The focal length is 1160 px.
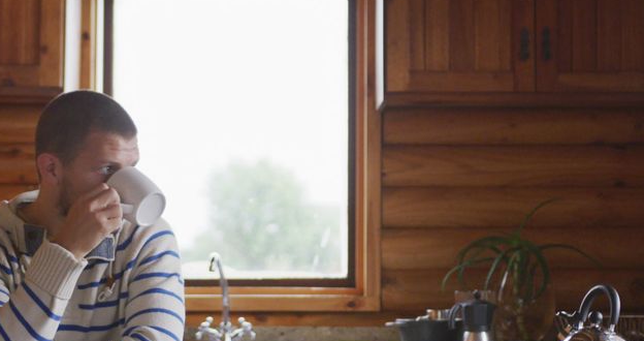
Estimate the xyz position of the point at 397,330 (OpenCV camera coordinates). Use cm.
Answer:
(24, 51, 369)

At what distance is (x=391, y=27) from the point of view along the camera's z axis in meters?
3.58

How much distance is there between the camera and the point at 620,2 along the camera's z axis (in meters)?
3.62

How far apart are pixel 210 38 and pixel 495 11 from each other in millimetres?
1054

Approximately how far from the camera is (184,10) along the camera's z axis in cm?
409

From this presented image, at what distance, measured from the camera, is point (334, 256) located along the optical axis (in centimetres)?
400

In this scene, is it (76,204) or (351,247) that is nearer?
(76,204)

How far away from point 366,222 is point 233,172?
0.52 m

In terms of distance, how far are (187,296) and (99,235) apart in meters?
1.83

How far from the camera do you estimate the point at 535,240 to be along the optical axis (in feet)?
12.7

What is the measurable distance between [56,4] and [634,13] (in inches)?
70.5

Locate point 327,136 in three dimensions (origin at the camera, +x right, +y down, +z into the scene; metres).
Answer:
(0.02, -0.12, 4.04)

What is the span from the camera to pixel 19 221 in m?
2.31

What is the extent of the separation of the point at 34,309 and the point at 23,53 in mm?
1691

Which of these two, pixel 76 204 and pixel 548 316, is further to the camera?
pixel 548 316

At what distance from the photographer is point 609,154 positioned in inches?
153

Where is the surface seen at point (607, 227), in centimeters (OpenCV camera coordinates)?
(95, 19, 388)

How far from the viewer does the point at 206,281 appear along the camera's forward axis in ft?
13.0

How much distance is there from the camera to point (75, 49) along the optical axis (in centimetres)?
379

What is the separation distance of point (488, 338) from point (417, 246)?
53cm

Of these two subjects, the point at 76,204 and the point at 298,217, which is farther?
the point at 298,217
